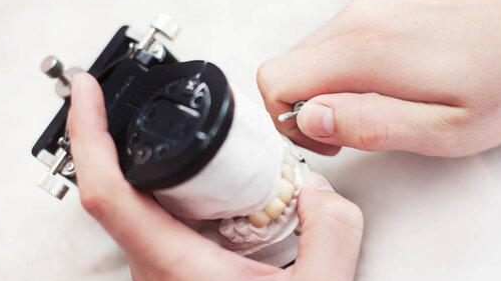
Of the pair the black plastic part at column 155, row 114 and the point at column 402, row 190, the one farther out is the point at column 402, row 190.
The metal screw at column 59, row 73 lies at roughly fourteen inches from the camera.
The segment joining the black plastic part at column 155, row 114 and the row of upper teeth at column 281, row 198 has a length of three inches.
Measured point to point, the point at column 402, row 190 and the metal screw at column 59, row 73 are seven inches apart.
